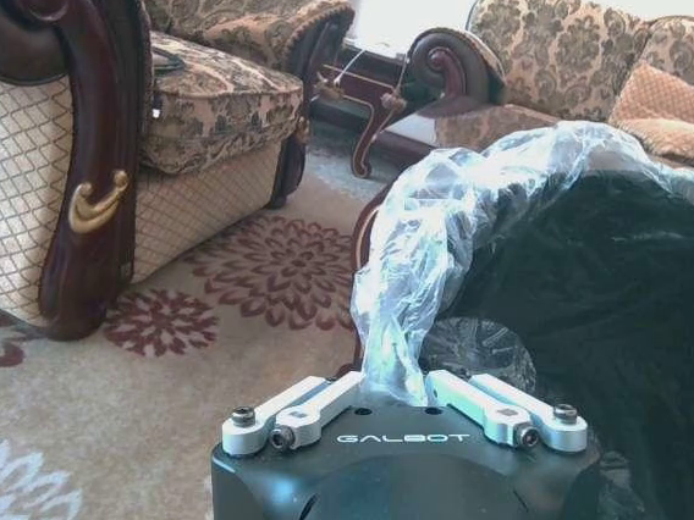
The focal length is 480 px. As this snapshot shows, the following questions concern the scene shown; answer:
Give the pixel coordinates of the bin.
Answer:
[605, 310]

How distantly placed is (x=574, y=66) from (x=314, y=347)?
1.86 meters

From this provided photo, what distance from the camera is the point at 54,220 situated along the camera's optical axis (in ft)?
2.42

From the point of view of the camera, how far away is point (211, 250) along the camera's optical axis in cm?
126.3

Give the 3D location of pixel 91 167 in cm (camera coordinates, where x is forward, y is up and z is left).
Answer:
(73.8, 14.0, 38.9)

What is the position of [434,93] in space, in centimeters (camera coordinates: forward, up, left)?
(179.8, 62.9, -33.0)

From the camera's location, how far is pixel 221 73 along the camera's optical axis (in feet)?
3.22

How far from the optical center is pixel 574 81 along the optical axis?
6.940 feet

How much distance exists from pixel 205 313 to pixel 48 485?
44.5 cm

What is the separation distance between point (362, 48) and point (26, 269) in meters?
1.52

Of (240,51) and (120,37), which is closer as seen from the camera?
(120,37)

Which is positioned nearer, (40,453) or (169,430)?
(40,453)

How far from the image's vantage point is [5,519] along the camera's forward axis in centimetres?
59.7

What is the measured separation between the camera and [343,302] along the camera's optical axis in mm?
1203

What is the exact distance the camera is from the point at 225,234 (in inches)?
53.28

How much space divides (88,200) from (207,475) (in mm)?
453

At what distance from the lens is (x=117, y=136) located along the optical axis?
75.6 cm
